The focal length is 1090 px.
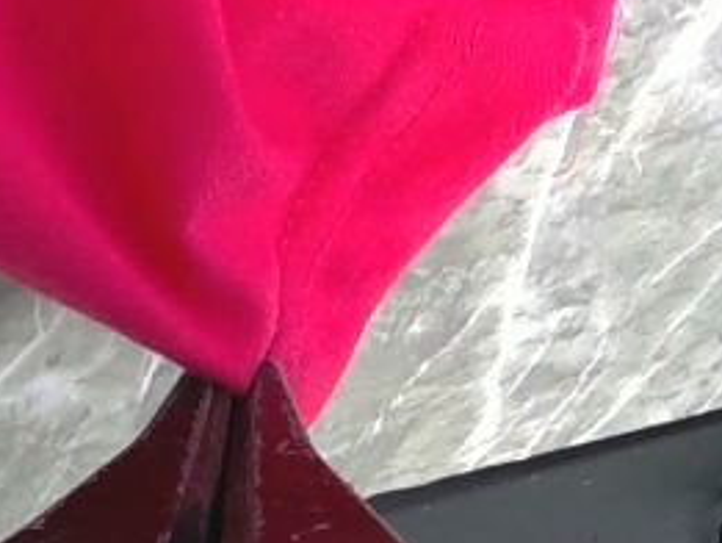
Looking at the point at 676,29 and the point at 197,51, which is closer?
the point at 197,51

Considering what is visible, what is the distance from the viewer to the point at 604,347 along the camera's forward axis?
10.78 inches

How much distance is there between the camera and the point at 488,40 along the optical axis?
16.9 cm

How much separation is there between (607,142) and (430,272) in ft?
0.148

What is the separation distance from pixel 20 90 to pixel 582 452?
212mm

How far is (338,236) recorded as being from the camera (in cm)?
17.8

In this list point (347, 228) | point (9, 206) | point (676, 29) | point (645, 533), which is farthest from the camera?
point (645, 533)

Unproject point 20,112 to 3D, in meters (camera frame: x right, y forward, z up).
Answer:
(-0.043, 0.134, 0.020)

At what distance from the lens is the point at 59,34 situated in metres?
0.134

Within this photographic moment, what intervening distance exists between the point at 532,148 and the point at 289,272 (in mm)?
62

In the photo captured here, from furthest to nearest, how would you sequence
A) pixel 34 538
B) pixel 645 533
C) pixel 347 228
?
pixel 645 533 > pixel 347 228 > pixel 34 538

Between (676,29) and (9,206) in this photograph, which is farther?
(676,29)

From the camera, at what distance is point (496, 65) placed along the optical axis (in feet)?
0.566

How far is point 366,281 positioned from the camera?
0.606 feet

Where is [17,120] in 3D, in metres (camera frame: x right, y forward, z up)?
(-0.044, 0.134, 0.019)

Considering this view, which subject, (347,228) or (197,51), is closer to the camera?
(197,51)

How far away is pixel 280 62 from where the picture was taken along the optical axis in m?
0.155

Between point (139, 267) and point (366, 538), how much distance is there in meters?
0.071

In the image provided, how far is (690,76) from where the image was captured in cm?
22.5

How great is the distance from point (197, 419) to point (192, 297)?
0.036 metres

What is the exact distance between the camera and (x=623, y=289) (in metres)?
0.262

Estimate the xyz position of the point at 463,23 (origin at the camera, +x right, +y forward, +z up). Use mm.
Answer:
(15, 166, 38)
